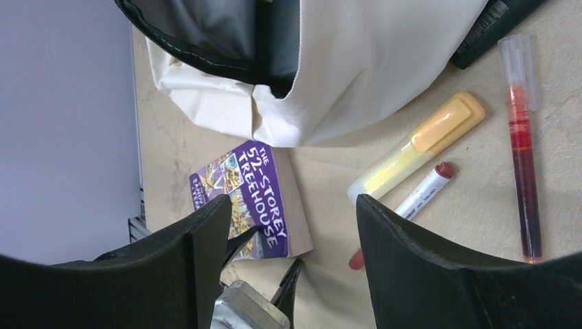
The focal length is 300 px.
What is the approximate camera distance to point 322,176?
289mm

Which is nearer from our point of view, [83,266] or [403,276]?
[83,266]

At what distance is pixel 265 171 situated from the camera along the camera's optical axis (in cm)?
31.2

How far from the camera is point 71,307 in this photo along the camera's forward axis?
4.8cm

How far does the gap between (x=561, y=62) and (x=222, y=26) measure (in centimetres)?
22.6

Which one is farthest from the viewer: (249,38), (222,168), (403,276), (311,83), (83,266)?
(222,168)

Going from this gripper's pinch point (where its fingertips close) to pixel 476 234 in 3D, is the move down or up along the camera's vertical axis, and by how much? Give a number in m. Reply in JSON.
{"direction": "down", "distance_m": 0.029}

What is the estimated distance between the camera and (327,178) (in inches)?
11.20

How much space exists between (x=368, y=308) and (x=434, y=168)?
142mm

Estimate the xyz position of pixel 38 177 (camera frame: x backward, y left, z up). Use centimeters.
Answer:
(-59.5, 52.3, -1.7)

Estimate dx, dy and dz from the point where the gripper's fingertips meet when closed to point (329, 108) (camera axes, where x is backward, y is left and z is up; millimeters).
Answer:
(-43, -23, 55)

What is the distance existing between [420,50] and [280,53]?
0.407ft

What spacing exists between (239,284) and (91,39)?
0.703 m

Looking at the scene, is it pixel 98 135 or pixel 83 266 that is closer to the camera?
pixel 83 266

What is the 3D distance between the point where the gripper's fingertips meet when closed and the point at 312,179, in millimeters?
149

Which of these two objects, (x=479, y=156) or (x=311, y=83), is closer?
(x=311, y=83)

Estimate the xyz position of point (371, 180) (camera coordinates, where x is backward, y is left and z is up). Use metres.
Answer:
(-0.237, -0.060, -0.009)

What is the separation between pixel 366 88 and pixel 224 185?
9.26 inches

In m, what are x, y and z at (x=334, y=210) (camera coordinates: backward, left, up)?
(-0.282, -0.036, -0.039)

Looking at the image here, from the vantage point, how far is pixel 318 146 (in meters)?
0.287

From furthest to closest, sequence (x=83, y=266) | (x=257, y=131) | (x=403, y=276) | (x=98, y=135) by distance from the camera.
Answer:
(x=98, y=135) > (x=257, y=131) > (x=403, y=276) > (x=83, y=266)

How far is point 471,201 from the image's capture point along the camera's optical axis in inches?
7.82

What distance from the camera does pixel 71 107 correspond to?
2.029 ft

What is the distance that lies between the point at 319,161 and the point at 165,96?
0.364 m

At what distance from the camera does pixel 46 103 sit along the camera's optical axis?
59.0 centimetres

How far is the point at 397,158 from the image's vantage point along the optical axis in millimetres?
221

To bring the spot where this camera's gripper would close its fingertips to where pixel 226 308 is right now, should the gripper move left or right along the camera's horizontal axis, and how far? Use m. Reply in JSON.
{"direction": "left", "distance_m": 0.035}
